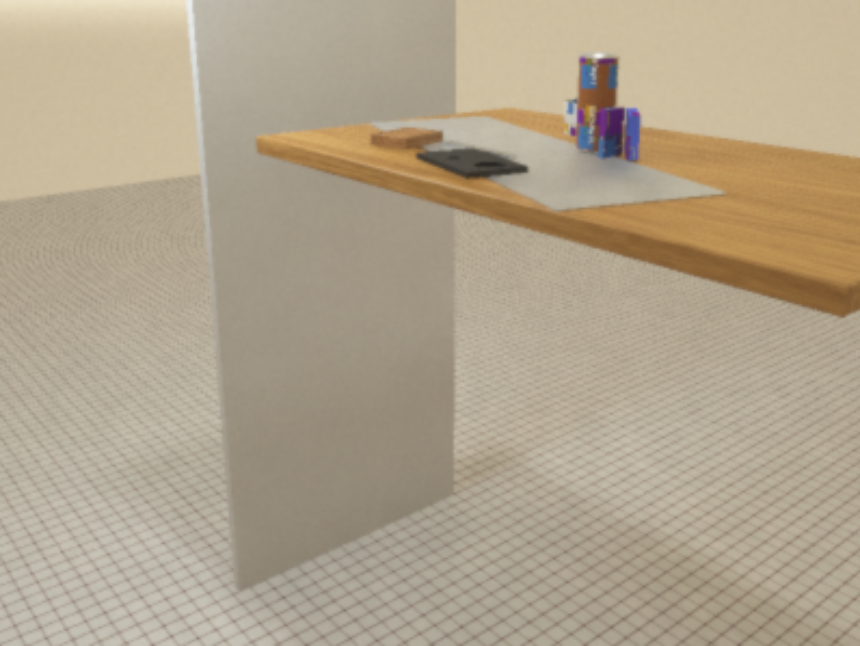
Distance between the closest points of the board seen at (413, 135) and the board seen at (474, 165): 7 cm
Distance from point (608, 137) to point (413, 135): 28 cm
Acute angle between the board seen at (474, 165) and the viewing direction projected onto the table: 25°
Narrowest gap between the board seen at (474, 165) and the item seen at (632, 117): 16 cm
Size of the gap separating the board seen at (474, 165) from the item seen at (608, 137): 14 cm
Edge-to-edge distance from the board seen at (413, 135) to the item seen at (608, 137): 25 cm
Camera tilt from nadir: 69°
